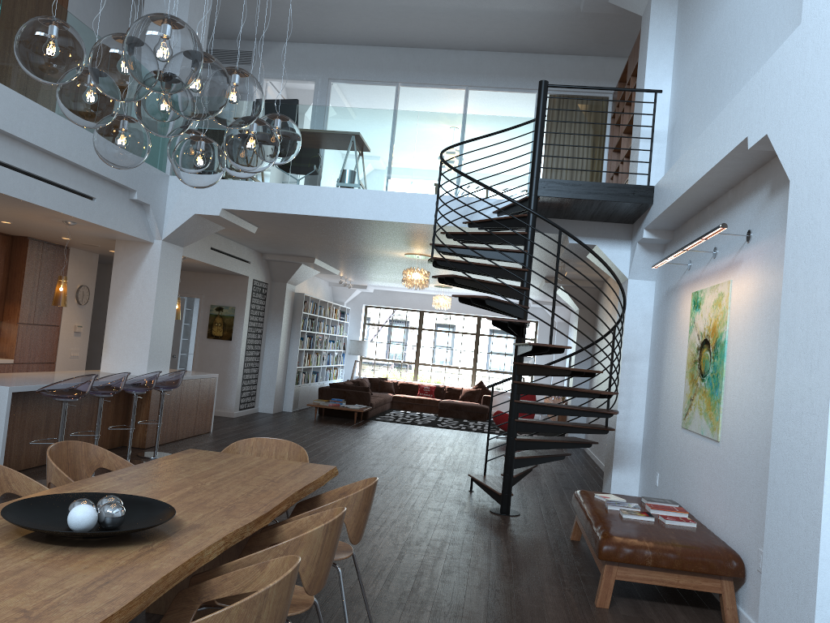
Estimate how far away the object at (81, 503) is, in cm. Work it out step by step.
Edges: (68, 507), (95, 505)
Actual span ≈ 9.9 cm
Span in the image = √((95 − 68)² + (507 − 505)²) = 27 px
Focal length ≈ 720 px
Distance = focal length × actual span ÷ span in the image = 720 × 9.9 ÷ 27 = 264.0 cm
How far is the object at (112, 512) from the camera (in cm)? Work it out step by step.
Edges: (111, 502), (111, 529)
Actual span ≈ 10.1 cm
Span in the image = 529 − 502 = 27 px
Distance = focal length × actual span ÷ span in the image = 720 × 10.1 ÷ 27 = 269.3 cm
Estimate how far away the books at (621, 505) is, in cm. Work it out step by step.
Edges: (605, 505), (640, 507)
Actual span ≈ 27.1 cm
Span in the image = √((640 − 605)² + (507 − 505)²) = 35 px
Distance = focal length × actual span ÷ span in the image = 720 × 27.1 ÷ 35 = 557.5 cm
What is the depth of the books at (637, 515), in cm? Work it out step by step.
Edges: (619, 512), (654, 517)
Actual span ≈ 25.8 cm
Span in the image = √((654 − 619)² + (517 − 512)²) = 35 px
Distance = focal length × actual span ÷ span in the image = 720 × 25.8 ÷ 35 = 530.7 cm
